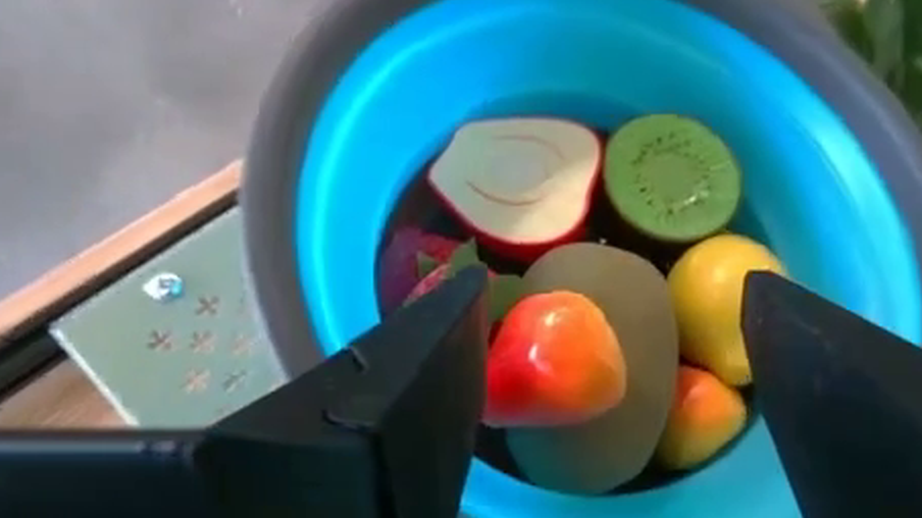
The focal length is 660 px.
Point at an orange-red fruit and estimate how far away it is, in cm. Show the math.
Pixel: (555, 364)
Opposite edges: (554, 292), (554, 425)
Apparent size = 425 - 292 = 133 px
True size ≈ 3.0 cm
Distance = focal length · true size / apparent size = 660 · 3.0 / 133 = 14.9 cm
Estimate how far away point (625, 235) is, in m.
0.23
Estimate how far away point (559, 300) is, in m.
0.15
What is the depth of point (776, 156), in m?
0.24
